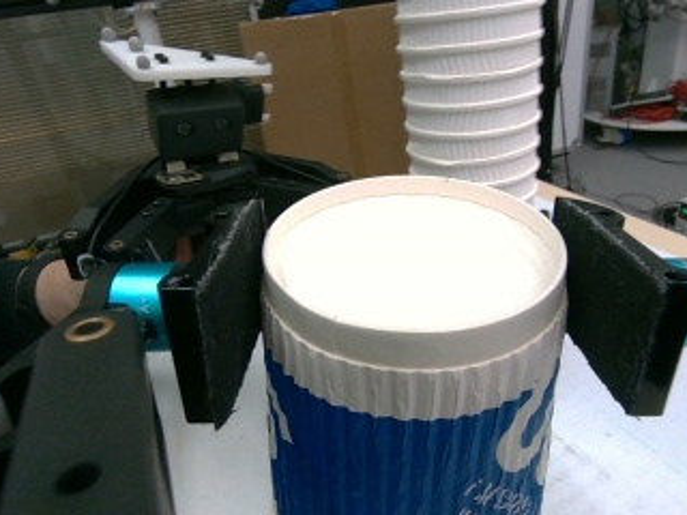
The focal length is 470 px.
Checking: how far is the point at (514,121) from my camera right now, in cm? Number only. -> 24.6
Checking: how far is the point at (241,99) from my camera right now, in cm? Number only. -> 23.4
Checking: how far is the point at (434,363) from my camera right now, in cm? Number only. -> 7.3
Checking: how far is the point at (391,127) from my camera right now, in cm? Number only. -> 195.1
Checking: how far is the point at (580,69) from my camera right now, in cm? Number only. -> 216.7
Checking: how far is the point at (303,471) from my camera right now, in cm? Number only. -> 9.0
